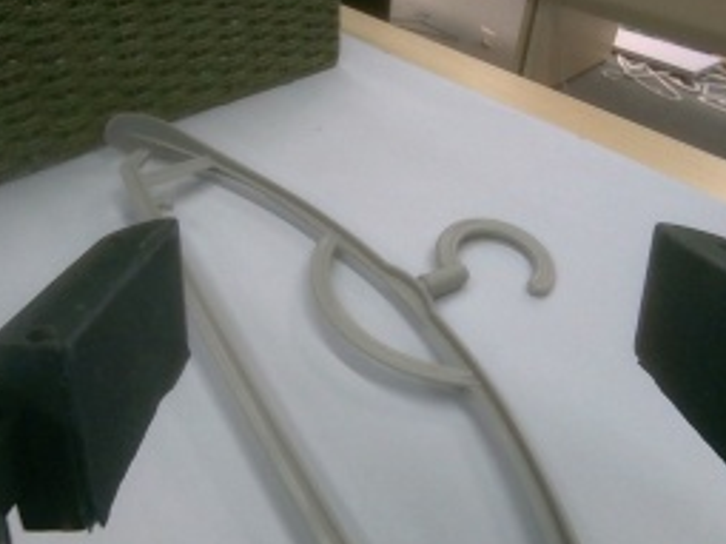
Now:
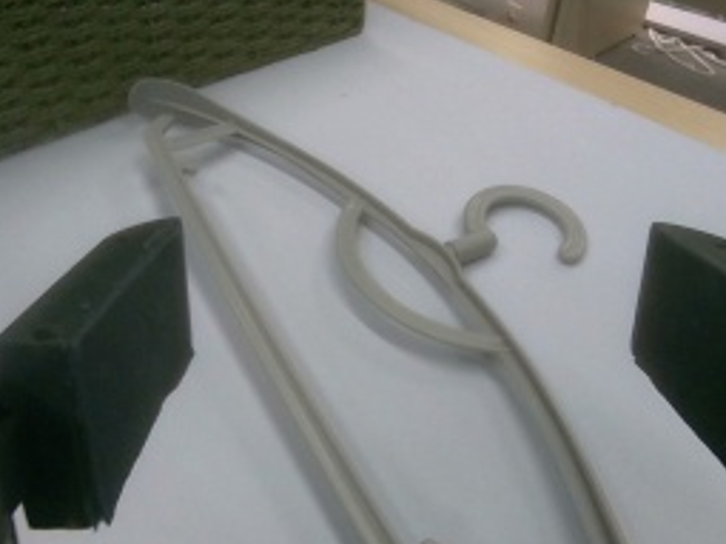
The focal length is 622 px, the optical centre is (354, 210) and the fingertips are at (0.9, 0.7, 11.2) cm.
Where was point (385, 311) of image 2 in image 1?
[358, 346]
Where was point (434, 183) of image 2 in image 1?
[406, 217]
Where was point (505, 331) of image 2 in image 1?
[476, 365]
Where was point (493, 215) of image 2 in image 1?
[465, 248]
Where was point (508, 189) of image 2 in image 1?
[479, 222]
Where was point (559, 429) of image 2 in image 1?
[528, 461]
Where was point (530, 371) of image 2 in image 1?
[501, 404]
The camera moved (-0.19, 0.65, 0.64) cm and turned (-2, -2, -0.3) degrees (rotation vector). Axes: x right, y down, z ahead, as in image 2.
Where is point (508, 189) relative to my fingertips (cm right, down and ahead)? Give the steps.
In image 1: (479, 222)
Lens distortion: small
With the camera's turn undone = (479, 222) rotated by (2, 2, 0.3) degrees = (502, 201)
Parallax in y = 201 - 189 = 12 px
Pixels from centre = 201 - 210 = -9 px
Depth = (focal length * move down - pixels from centre * move ahead) / parallax = (622 * 0.65 - (-9) * 0.64) / 12 = (404.3 - (-5.76)) / 12 = 410.06 / 12 = 34.2 cm
Right of the camera = (x - centre x) * depth / focal length = (508 - 354) * 34.2 / 622 = 8.5 cm
Down from the camera = (y - centre y) * depth / focal length = (189 - 210) * 34.2 / 622 = -1.2 cm
Offset = (right, down, depth) - fingertips = (8.5, -1.2, 34.2) - (0.9, 0.7, 11.2) = (7.6, -1.9, 23.0) cm
Would closing now pinch that exact spot? no
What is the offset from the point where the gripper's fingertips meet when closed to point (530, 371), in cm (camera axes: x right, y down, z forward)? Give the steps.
In image 1: (501, 404)
Lens distortion: small
With the camera's turn undone = (501, 404) rotated by (2, 2, 0.3) degrees = (522, 383)
Parallax in y = 383 - 371 = 12 px
Pixels from centre = 383 - 210 = 173 px
Depth = (focal length * move down - pixels from centre * move ahead) / parallax = (622 * 0.65 - 173 * 0.64) / 12 = (404.3 - 110.72) / 12 = 293.58 / 12 = 24.5 cm
Right of the camera = (x - centre x) * depth / focal length = (530 - 354) * 24.5 / 622 = 6.9 cm
Down from the camera = (y - centre y) * depth / focal length = (371 - 210) * 24.5 / 622 = 6.3 cm
Offset = (right, down, depth) - fingertips = (6.9, 6.3, 24.5) - (0.9, 0.7, 11.2) = (6.0, 5.6, 13.3) cm
Would closing now pinch that exact spot? no
